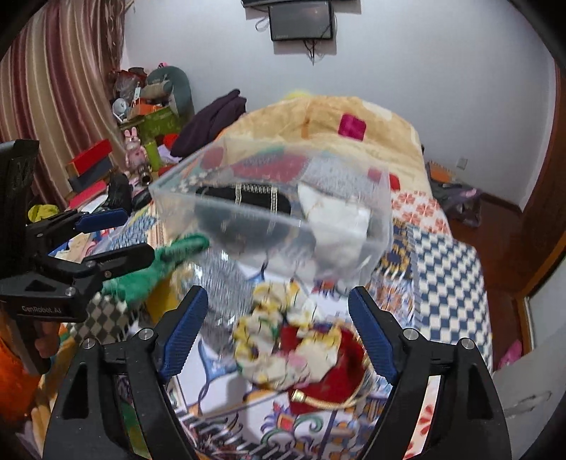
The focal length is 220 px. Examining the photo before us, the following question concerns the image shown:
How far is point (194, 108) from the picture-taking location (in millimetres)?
1569

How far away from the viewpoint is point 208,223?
224 millimetres

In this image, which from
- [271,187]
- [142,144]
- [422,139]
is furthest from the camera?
[422,139]

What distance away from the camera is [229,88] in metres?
1.381

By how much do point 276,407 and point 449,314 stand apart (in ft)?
0.678

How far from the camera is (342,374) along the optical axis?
132 millimetres

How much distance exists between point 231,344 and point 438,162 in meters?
1.767

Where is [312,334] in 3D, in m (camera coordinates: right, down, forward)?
(0.028, 0.077, 0.155)

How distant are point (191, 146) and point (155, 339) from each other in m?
0.877

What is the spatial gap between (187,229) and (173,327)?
194mm

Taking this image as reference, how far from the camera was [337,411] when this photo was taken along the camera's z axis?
126 mm

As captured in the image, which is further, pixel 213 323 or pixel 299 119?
pixel 299 119

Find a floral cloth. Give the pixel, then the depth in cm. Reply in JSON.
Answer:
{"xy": [283, 340], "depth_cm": 15.8}

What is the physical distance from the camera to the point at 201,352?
0.166 meters

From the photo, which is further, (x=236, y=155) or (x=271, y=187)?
(x=236, y=155)

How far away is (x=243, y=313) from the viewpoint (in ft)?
0.540

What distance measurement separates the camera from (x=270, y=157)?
328 mm

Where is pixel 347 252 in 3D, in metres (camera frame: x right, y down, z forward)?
(0.060, 0.015, 0.176)
